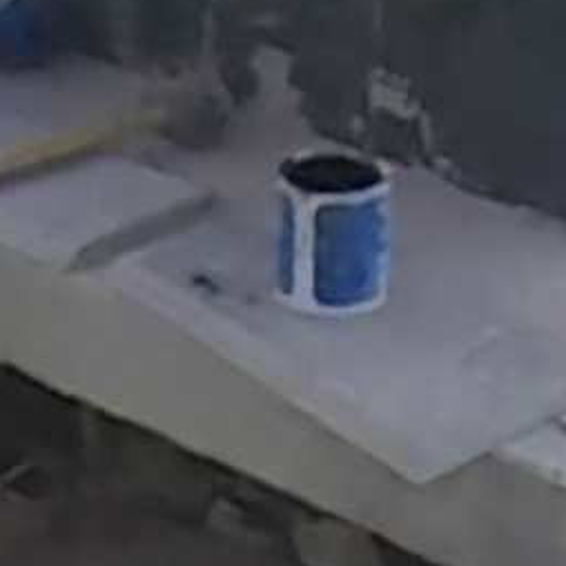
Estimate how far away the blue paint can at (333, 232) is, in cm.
153.5
